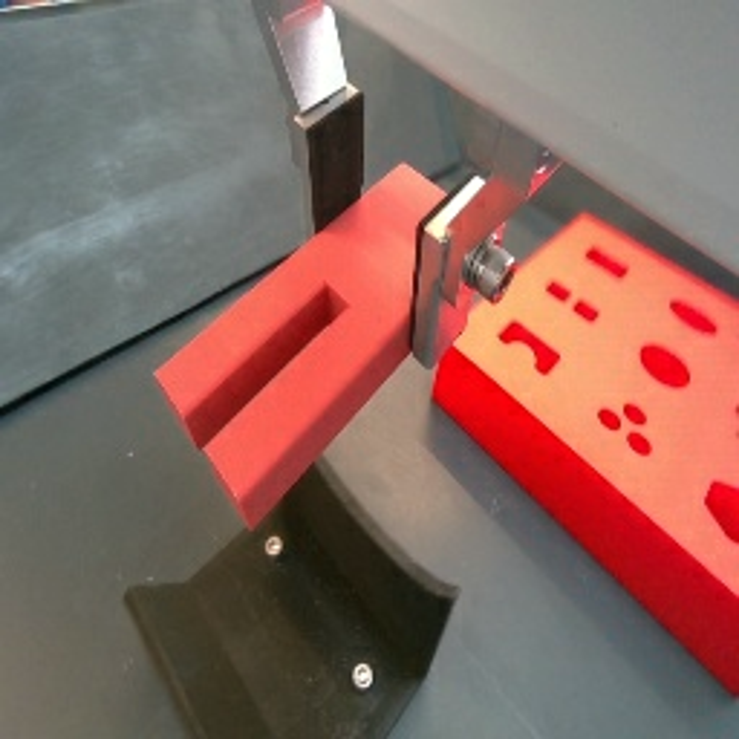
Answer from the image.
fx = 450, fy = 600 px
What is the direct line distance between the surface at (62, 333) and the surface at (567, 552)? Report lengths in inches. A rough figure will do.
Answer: Roughly 15 inches.
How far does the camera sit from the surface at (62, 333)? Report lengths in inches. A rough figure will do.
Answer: Looks like 13 inches.
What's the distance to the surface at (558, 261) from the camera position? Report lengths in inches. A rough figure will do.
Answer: Around 16 inches.
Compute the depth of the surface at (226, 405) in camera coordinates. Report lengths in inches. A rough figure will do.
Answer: Close to 5 inches.
